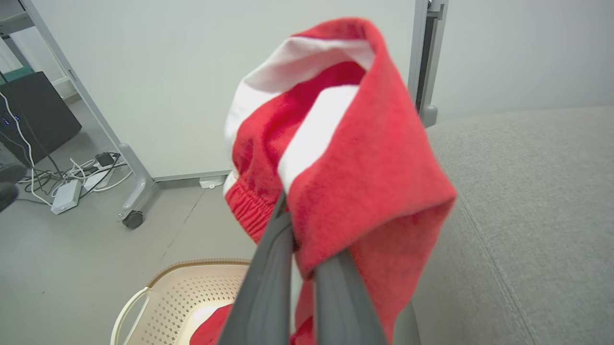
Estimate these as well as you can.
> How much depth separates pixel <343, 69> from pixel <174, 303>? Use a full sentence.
Along the optical axis, pixel <174, 303> is offset behind pixel <343, 69> by 41.2 cm.
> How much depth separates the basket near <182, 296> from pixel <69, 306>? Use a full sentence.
Along the optical axis, pixel <69, 306> is offset behind the basket near <182, 296> by 9.3 cm.
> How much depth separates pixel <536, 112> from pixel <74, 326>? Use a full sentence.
Along the optical axis, pixel <74, 326> is offset behind pixel <536, 112> by 18.0 cm.
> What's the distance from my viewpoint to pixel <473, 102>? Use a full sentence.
Seen from the camera, pixel <473, 102> lies at a depth of 67.7 cm.
